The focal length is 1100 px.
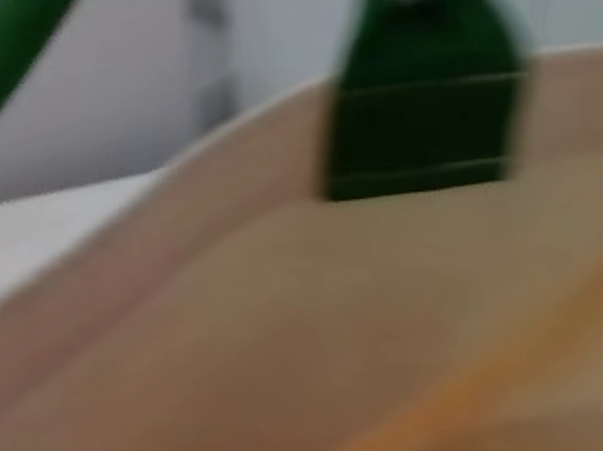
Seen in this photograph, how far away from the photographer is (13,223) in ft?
2.427

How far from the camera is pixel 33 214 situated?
2.465ft

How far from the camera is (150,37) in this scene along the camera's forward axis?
84.9 cm

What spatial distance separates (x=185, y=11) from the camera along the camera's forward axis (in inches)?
33.72

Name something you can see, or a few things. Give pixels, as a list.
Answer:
- open bag (558, 380)

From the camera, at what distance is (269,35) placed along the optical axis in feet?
2.725

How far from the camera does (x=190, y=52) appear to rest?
0.868 metres

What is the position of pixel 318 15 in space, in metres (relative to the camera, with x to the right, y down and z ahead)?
(0.012, -0.144, 0.770)

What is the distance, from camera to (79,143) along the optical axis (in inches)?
33.14

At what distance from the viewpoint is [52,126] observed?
82.7 cm
